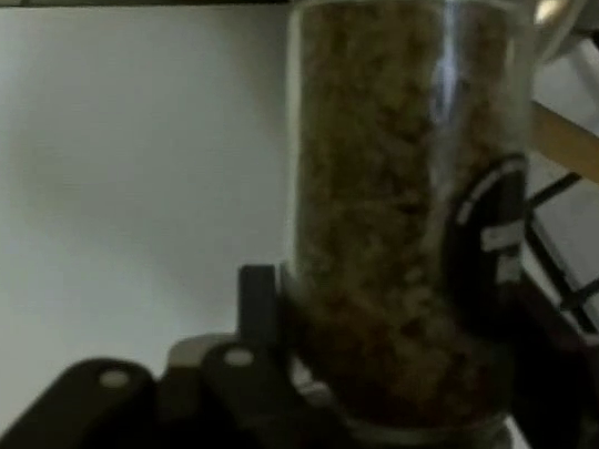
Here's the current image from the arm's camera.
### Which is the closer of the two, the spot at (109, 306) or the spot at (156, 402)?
spot at (156, 402)

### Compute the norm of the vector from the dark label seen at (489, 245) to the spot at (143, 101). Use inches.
15

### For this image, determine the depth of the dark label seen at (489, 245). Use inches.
6

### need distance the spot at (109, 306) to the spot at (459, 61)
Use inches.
12

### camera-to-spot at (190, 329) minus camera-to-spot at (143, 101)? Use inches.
-3

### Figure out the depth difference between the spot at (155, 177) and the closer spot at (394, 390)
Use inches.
13

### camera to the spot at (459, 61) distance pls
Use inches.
6

